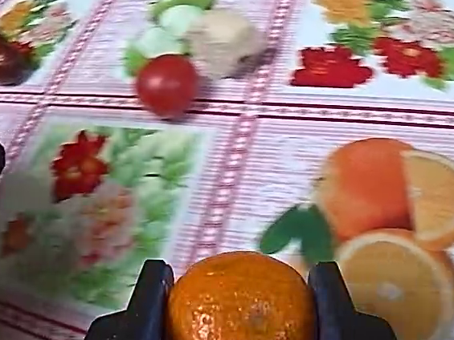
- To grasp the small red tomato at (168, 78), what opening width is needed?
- I'd estimate 2.8 centimeters.
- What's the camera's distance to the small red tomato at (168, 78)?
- Depth: 22.1 centimeters.
